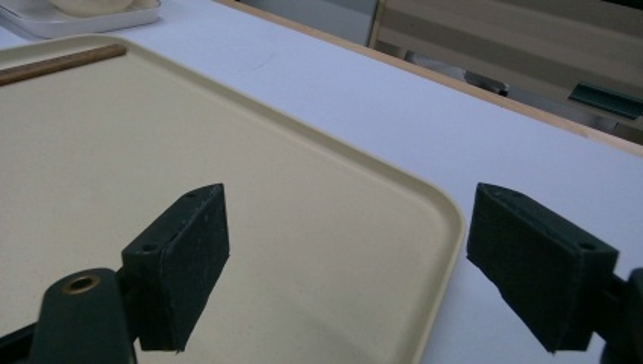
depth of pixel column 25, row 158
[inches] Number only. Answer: 7.9
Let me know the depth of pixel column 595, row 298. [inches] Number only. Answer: 2.6
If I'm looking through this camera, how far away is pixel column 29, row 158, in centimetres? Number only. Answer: 20.0
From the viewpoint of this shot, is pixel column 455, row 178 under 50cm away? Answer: Yes
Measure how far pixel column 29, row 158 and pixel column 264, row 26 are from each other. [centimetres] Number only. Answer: 33.7
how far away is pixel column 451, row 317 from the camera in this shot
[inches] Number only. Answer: 6.5
